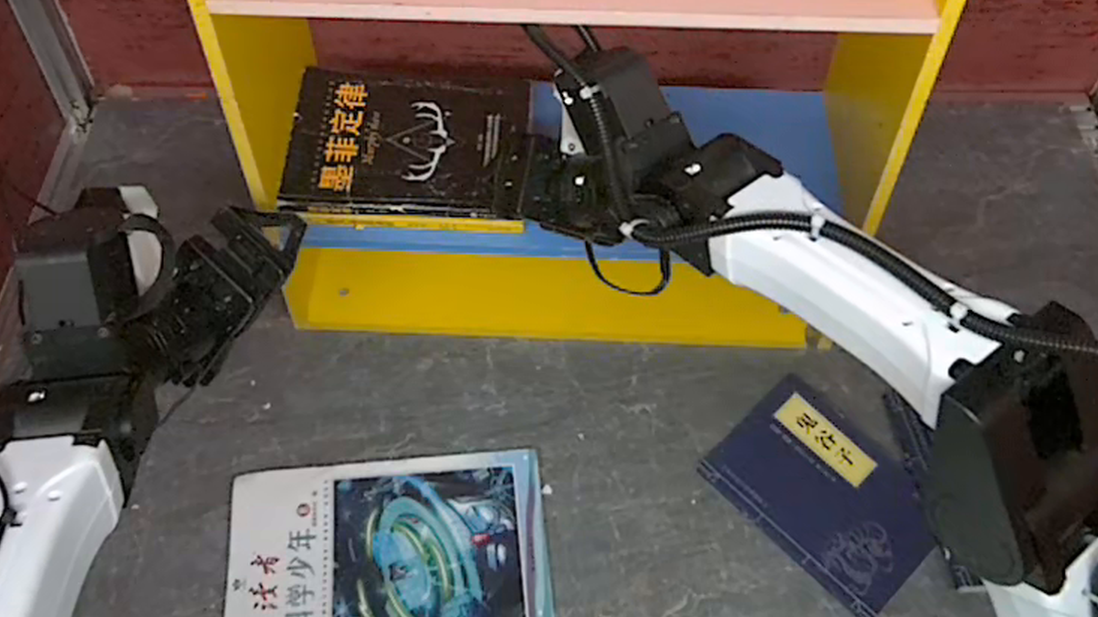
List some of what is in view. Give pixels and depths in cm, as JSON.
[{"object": "navy book with dragon", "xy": [863, 559], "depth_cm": 89.9}]
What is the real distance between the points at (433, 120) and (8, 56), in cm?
51.3
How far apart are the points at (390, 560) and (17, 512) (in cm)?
41.5
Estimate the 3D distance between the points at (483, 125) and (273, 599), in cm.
43.3
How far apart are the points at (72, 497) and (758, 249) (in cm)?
39.3
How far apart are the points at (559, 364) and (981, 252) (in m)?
0.460
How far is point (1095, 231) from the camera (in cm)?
114.2
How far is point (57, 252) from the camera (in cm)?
61.6
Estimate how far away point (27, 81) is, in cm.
120.2
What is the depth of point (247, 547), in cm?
90.2
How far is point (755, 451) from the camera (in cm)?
98.0
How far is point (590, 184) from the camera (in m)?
0.784
